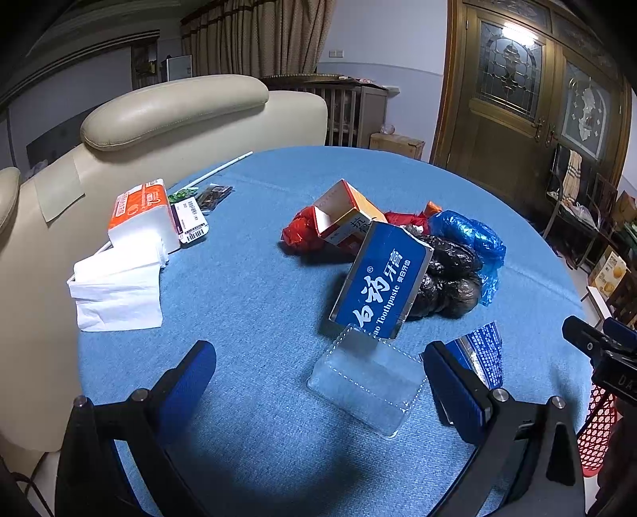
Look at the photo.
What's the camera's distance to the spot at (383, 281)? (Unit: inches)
Approximately 7.1 in.
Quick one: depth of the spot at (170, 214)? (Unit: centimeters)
Approximately 26.7 cm.
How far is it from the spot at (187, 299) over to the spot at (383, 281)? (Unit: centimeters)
Approximately 19.9 cm.
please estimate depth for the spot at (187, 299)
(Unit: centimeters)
Approximately 23.5 cm.
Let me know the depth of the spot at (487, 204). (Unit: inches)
Approximately 18.1 in.
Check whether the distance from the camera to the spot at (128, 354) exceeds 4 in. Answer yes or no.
Yes.
